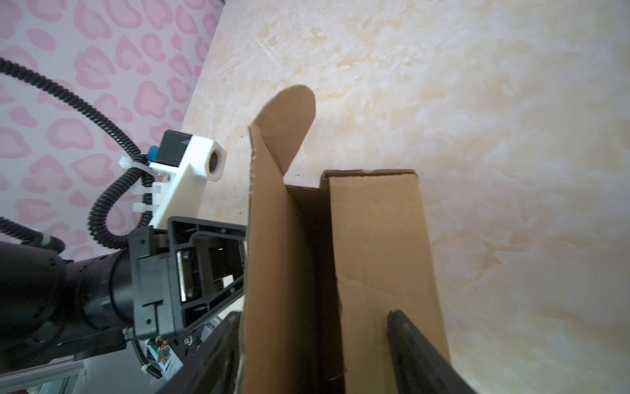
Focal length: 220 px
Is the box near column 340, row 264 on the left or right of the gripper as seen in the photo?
For the box near column 340, row 264, it's right.

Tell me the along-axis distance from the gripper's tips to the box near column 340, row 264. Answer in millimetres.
Around 19 mm to go.

